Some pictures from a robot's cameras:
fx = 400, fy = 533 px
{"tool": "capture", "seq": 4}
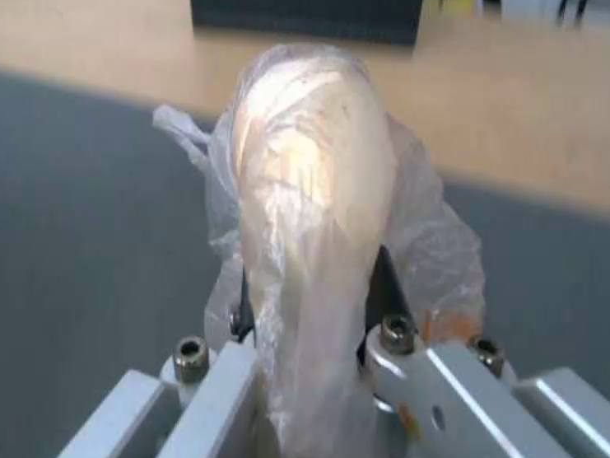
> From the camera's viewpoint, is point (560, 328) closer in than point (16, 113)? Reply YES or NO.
YES.
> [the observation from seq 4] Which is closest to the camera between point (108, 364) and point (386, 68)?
Point (108, 364).
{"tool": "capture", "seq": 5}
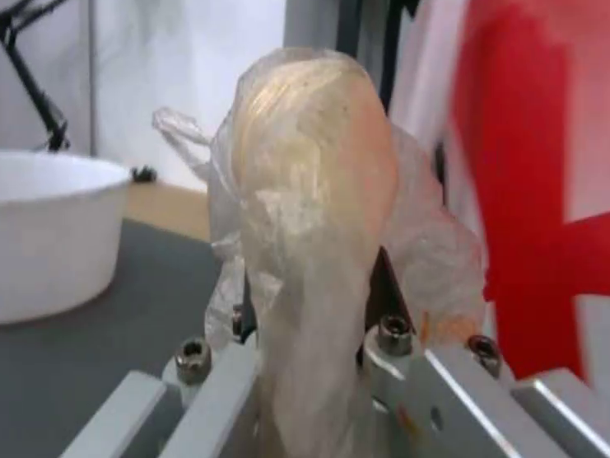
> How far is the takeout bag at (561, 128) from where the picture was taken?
6.2 inches.
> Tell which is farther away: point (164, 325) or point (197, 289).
Point (197, 289).
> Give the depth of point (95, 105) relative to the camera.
39.3 inches.
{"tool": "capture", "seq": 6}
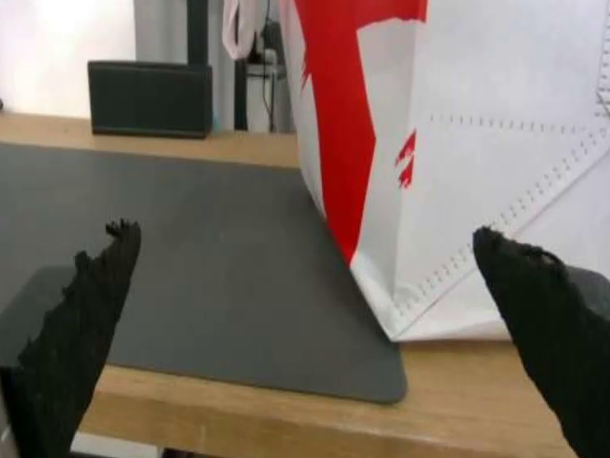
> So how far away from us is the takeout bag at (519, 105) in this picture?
8.0 inches.
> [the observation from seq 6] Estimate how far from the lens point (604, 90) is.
8.1 inches.
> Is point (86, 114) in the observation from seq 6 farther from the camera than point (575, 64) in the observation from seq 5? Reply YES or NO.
YES.
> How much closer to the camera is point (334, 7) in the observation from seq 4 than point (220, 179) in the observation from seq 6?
6.1 inches.
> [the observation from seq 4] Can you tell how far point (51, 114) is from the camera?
10.1 inches.
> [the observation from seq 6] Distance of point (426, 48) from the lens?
7.9 inches.
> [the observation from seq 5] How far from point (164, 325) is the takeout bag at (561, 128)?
14.0 inches.
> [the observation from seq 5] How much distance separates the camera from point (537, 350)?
6.5 inches.
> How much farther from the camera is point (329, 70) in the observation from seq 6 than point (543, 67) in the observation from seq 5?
2.7 inches.
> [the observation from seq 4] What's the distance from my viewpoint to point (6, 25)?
13.9 inches.
